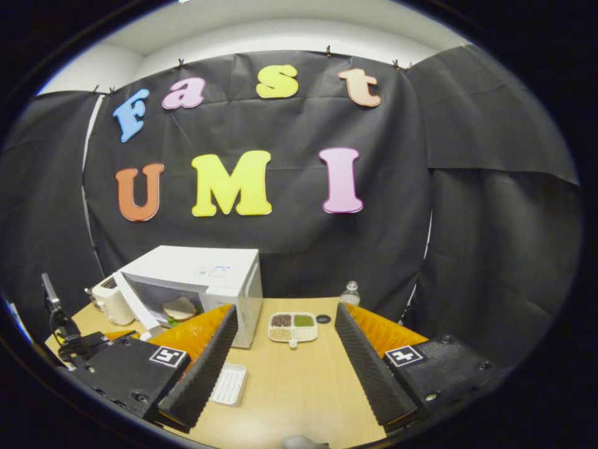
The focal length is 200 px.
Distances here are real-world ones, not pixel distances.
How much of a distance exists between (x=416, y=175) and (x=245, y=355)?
102.9 centimetres

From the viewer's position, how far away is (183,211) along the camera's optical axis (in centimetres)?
77.3

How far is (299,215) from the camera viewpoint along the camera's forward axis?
31.86 inches

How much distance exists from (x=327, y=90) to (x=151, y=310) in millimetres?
1253

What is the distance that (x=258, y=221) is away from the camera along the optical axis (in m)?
0.810

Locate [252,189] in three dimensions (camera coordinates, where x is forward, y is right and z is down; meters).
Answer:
(0.794, -0.188, -0.165)

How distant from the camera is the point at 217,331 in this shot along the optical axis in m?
0.097

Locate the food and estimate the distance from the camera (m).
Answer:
(180, 307), 0.521 m

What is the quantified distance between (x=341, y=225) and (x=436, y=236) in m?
0.493

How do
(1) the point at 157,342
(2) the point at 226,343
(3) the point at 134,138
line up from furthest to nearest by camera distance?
(3) the point at 134,138 > (2) the point at 226,343 > (1) the point at 157,342

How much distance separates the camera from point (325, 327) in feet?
1.848

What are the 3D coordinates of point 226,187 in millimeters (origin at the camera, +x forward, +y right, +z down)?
(785, -301, -178)

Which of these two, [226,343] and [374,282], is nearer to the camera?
[226,343]

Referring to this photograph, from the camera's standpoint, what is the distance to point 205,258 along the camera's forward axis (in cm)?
57.4

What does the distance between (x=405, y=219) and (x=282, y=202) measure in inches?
22.18

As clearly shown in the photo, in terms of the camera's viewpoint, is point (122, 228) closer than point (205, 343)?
No

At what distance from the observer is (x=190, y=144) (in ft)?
2.358

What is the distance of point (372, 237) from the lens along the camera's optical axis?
83.9 centimetres

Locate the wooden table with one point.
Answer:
[290,386]
